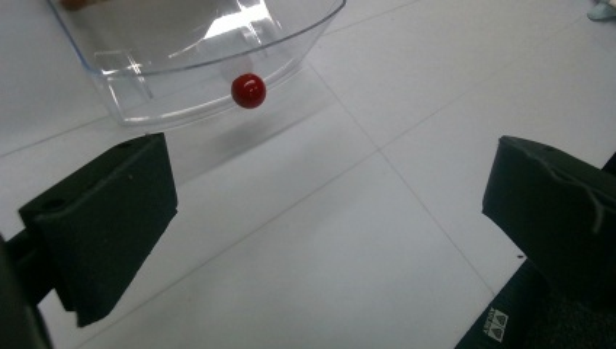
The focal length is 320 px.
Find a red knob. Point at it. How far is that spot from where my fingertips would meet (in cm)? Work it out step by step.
Where the fingertips would meet: pixel (322, 160), depth ≈ 10.8 cm
Red knob: pixel (249, 90), depth ≈ 15.0 cm
Ahead = object depth − fingertip depth = 15.0 − 10.8 = 4.2 cm
Right of the fingertips ≈ -3.3 cm
Down from the fingertips ≈ -3.5 cm
Total distance = √(ahead² + right² + down²) = √(4.2² + (-3.3)² + (-3.5)²) = 6.4 cm
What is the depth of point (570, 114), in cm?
26.1
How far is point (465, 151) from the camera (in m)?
0.216
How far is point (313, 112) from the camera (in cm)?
19.7
